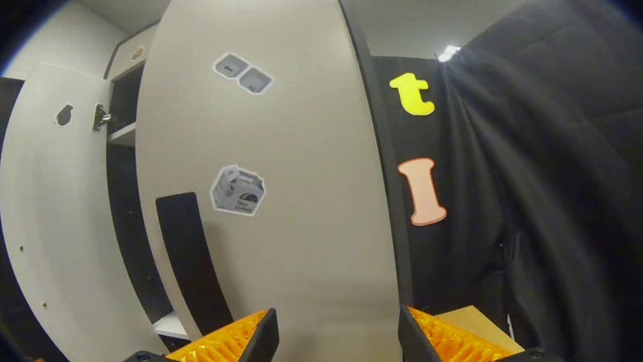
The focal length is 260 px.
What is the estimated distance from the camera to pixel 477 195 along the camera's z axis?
0.891 metres

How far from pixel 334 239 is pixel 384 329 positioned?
14.7 cm

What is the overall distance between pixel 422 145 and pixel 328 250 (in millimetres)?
884

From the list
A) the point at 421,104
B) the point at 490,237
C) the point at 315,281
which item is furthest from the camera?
the point at 421,104

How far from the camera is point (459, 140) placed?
989 millimetres

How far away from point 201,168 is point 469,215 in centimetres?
100.9

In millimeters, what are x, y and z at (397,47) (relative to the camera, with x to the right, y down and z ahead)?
(401, -863, 1163)

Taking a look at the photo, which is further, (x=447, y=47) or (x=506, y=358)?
(x=447, y=47)

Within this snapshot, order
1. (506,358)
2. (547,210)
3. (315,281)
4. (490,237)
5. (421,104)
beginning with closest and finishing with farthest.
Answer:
(506,358) < (315,281) < (547,210) < (490,237) < (421,104)

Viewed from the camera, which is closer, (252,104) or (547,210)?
(252,104)

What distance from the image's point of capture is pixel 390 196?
245 millimetres

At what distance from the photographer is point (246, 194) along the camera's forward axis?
255 millimetres

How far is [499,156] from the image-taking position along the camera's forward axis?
79.5 cm

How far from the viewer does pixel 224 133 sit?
0.259 m

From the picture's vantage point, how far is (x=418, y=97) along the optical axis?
1049 mm

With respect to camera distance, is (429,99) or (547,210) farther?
(429,99)

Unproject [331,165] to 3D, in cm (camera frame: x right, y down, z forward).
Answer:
(1.0, -1.9, 25.1)

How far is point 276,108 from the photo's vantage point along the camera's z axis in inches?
10.11

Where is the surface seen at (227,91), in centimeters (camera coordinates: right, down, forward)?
(-11.1, -12.2, 26.2)

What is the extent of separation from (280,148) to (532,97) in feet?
2.867

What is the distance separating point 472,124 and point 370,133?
984mm

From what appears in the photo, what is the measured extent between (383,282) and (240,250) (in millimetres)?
164

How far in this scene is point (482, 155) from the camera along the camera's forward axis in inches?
35.59
